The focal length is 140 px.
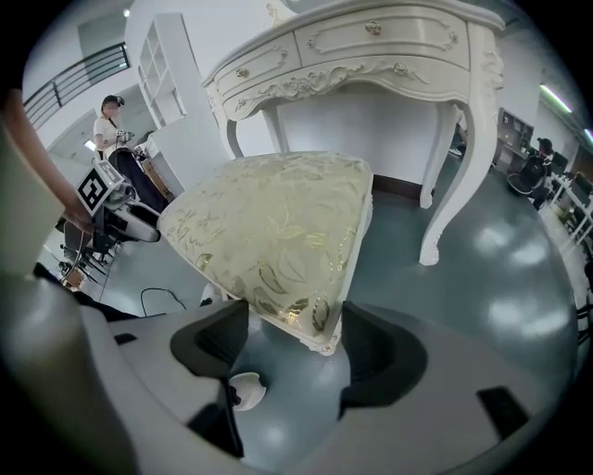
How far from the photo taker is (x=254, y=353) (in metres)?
0.399

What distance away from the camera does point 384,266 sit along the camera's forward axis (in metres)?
0.507

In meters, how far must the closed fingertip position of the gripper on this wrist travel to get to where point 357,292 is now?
0.471

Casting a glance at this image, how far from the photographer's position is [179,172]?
0.961 m

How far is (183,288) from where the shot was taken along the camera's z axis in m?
0.595

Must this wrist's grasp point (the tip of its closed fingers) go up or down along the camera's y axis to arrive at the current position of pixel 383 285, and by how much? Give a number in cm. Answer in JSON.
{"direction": "down", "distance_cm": 13.6}

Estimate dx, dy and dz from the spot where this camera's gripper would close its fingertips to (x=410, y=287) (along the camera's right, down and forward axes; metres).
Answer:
(0.442, 0.141, 0.315)

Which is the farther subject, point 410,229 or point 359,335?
point 410,229

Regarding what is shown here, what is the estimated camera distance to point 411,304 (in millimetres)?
384

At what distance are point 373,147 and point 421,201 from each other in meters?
0.392

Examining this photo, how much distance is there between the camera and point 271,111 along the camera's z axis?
0.670m

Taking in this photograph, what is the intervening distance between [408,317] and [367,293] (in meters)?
0.497

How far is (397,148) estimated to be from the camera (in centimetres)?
55.5

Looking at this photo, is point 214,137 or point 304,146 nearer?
point 304,146

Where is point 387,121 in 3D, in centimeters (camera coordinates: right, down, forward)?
(44.3, -54.6, 48.7)

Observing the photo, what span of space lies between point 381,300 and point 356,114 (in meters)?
0.851

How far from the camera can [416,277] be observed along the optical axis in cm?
43.2

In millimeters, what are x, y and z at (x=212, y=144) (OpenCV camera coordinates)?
(-801, -883, 1092)

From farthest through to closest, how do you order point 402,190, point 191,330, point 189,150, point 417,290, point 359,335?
point 189,150, point 402,190, point 417,290, point 359,335, point 191,330

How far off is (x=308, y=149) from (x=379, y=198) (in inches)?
21.97

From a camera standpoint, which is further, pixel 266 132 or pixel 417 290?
pixel 266 132

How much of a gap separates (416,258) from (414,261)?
1.7 cm

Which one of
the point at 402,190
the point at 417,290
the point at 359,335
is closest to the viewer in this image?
the point at 359,335

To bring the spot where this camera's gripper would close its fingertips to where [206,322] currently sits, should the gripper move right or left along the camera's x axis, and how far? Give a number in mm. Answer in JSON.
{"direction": "left", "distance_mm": 33}

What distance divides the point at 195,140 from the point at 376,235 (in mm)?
1577

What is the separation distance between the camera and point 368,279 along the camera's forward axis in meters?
0.497

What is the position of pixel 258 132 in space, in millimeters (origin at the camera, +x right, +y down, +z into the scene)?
(-271, -766, 880)
